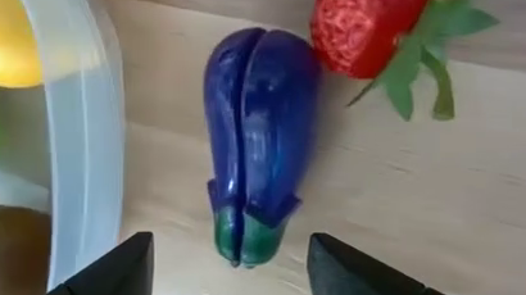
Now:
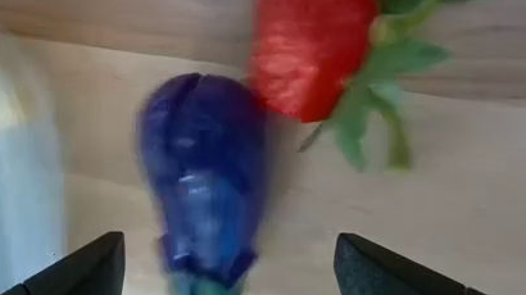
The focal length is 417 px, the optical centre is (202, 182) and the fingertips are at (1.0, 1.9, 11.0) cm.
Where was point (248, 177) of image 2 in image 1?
[299, 126]
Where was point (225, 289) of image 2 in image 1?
[268, 229]
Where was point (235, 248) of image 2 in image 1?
[282, 190]
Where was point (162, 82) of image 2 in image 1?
[227, 36]
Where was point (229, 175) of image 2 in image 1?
[282, 122]
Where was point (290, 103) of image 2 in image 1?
[348, 55]
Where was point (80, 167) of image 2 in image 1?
[138, 116]
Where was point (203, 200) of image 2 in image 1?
[258, 144]
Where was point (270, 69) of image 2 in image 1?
[333, 23]
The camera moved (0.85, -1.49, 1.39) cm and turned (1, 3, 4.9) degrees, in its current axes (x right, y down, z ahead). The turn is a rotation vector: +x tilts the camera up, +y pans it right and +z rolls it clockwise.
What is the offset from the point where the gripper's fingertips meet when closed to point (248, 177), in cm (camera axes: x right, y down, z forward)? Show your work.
Match in image 1: (299, 126)
Lens distortion: small
Without the rotation = (299, 126) rotated by (-1, -3, -4.9) degrees = (271, 127)
Parallax in y = 127 − 177 = -50 px
Pixels from centre = 127 − 182 = -55 px
Depth = (focal length × move down − pixels from centre × move ahead) ÷ parallax = (417 × (-1.49) − (-55) × 1.39) ÷ (-50) = (-621.33 − (-76.45)) ÷ (-50) = -544.88 ÷ (-50) = 10.9 cm
Right of the camera = (x − centre x) × depth ÷ focal length = (248 − 202) × 10.9 ÷ 417 = 1.2 cm
Down from the camera = (y − centre y) × depth ÷ focal length = (177 − 182) × 10.9 ÷ 417 = -0.1 cm
Offset = (right, down, depth) − fingertips = (1.2, -0.1, 10.9) − (1.0, 1.9, 11.0) = (0.2, -2.0, -0.1) cm
Is that point where the fingertips would close? no
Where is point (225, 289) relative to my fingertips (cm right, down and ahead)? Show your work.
Match in image 1: (268, 229)
Lens distortion: small
Without the rotation = (268, 229) rotated by (-1, -3, -4.9) degrees = (250, 231)
Parallax in y = 231 − 289 = -58 px
Pixels from centre = 231 − 182 = 49 px
Depth = (focal length × move down − pixels from centre × move ahead) ÷ parallax = (417 × (-1.49) − 49 × 1.39) ÷ (-58) = (-621.33 − 68.11) ÷ (-58) = -689.44 ÷ (-58) = 11.9 cm
Right of the camera = (x − centre x) × depth ÷ focal length = (225 − 202) × 11.9 ÷ 417 = 0.7 cm
Down from the camera = (y − centre y) × depth ÷ focal length = (289 − 182) × 11.9 ÷ 417 = 3.1 cm
Offset = (right, down, depth) − fingertips = (0.7, 3.1, 11.9) − (1.0, 1.9, 11.0) = (-0.3, 1.2, 0.9) cm
Is that point where the fingertips would close? maybe
